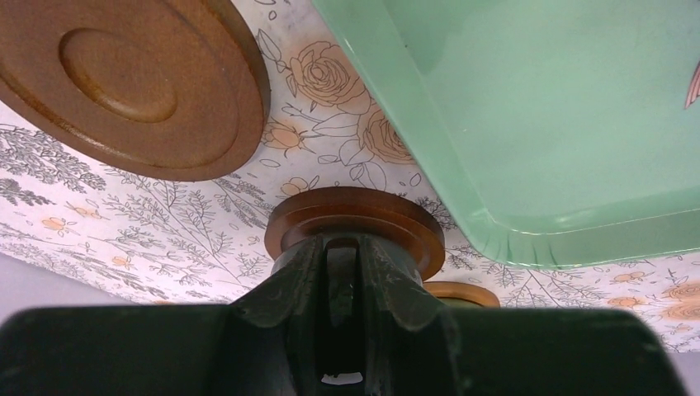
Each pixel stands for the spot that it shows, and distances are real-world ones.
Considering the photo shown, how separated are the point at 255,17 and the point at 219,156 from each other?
64mm

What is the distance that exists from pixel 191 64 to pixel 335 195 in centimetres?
8.7

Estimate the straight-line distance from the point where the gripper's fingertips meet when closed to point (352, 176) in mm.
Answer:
40

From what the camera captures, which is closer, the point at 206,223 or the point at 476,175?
the point at 476,175

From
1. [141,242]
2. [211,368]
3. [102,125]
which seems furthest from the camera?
[141,242]

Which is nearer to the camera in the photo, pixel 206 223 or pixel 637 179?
pixel 637 179

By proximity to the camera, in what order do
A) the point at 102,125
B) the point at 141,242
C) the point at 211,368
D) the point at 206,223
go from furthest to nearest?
the point at 141,242 → the point at 206,223 → the point at 102,125 → the point at 211,368

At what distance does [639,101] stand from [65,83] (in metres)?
0.209

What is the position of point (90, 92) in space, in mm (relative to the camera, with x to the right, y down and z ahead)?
(-103, -43, 138)

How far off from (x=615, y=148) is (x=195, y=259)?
10.65 inches

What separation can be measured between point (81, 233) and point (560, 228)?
1.040ft

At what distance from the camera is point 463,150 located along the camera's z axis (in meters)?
0.147

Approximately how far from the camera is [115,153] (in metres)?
0.160

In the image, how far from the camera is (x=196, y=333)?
1.27 inches

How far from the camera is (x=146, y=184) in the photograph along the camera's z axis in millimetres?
198

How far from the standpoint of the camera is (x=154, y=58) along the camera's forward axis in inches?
4.91

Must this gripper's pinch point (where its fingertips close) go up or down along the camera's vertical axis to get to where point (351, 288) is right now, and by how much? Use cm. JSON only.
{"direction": "down", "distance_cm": 1.9}

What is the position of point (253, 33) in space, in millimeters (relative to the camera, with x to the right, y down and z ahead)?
(-33, -57, 119)

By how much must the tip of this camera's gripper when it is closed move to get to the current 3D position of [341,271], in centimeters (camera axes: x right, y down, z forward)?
(-0.2, 1.3, 1.0)

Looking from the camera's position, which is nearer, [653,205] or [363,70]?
[363,70]

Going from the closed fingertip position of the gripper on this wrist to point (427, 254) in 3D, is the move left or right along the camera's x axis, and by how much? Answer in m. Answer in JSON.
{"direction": "right", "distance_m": 0.045}

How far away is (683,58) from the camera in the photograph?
10.8 centimetres

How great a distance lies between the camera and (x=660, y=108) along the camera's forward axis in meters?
0.122

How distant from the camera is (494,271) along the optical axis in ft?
0.784

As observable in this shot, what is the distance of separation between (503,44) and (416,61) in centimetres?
2.7

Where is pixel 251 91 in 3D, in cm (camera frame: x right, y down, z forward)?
(-3.5, -3.9, 12.5)

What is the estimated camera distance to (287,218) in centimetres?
19.4
